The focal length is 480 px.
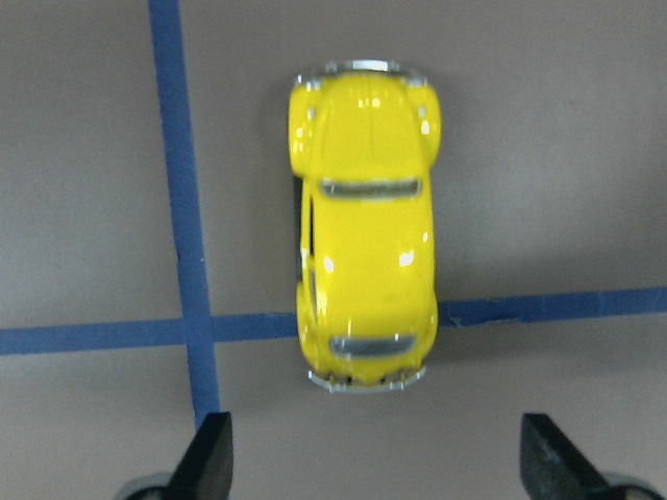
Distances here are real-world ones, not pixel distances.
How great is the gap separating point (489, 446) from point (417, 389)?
0.038 m

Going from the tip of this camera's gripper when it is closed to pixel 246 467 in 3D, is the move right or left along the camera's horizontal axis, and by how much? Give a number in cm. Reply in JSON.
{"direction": "left", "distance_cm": 4.7}

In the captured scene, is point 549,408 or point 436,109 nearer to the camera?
point 436,109

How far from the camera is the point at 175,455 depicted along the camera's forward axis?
0.597ft

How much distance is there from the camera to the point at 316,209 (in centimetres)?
13.6

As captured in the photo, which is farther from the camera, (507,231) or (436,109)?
(507,231)

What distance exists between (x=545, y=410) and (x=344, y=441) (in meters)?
0.079

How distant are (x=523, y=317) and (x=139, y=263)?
14.1cm

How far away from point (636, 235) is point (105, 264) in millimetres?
192

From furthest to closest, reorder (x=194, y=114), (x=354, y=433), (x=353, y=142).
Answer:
(x=354, y=433), (x=194, y=114), (x=353, y=142)

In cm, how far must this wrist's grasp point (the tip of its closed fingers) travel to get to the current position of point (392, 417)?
2.6

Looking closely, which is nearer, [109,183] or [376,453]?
[109,183]

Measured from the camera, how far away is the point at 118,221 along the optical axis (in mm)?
168

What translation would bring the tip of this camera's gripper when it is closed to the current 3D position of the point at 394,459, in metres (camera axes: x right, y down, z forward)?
(0.010, 0.023, 0.027)

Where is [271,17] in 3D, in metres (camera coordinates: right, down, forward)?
(-0.021, -0.078, 0.160)

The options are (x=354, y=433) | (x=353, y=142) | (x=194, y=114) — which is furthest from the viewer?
(x=354, y=433)

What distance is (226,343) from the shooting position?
0.176 meters

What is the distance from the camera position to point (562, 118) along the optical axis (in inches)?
6.70

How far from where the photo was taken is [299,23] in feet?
0.526

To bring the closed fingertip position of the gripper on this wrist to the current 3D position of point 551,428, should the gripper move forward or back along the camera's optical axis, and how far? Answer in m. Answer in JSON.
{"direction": "back", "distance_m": 0.028}

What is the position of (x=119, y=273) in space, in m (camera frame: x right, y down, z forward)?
(-0.076, 0.008, 0.170)

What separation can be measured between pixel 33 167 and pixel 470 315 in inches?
6.37

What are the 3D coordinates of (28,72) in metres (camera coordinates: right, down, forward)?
(-0.101, -0.059, 0.159)

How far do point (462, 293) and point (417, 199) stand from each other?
5.6 cm

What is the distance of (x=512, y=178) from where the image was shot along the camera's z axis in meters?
0.173

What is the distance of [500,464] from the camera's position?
19.0 centimetres

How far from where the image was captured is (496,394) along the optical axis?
185 mm
